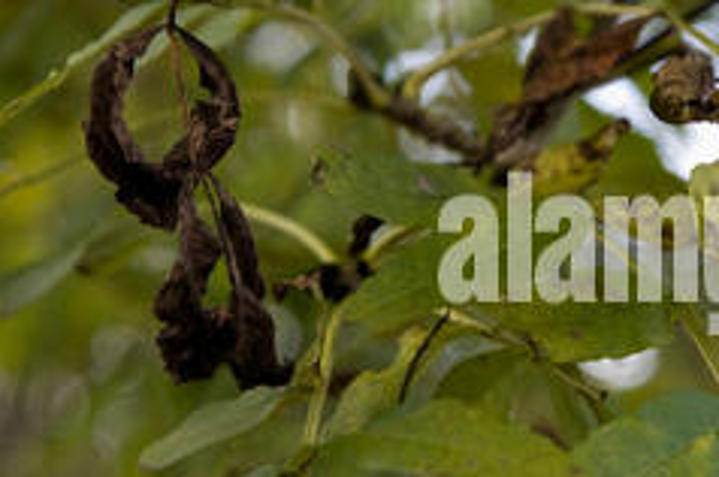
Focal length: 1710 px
Can u tell how long the dark brown leaflet seen at [179, 212] is
[meters] Leave out the unit.
0.095

Could you tell me how far apart the yellowing leaf seen at [463, 448] and the dark brown leaflet seen at [179, 212] really are, in meters? Leave out the unit.
0.094

